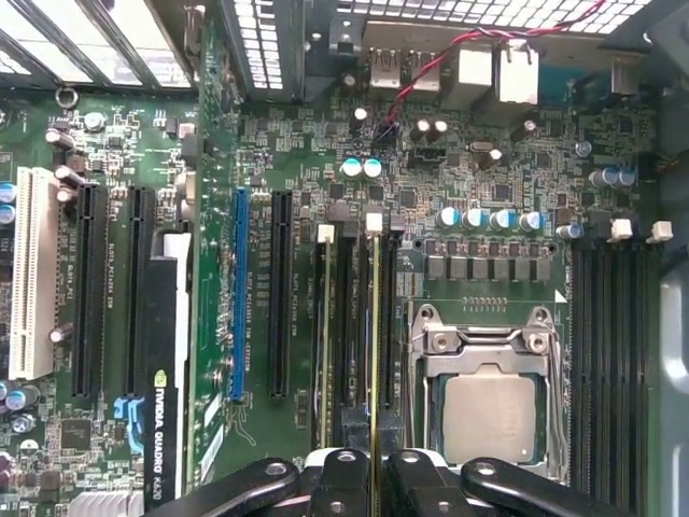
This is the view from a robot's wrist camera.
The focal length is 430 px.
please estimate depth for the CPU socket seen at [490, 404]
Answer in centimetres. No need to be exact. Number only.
19

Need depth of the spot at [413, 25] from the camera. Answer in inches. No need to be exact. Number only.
7

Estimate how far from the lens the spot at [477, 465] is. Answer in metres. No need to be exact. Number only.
0.11

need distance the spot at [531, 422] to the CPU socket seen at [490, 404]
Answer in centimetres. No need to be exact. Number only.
2

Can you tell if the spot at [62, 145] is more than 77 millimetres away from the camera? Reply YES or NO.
YES

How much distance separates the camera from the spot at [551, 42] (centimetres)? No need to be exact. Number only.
17

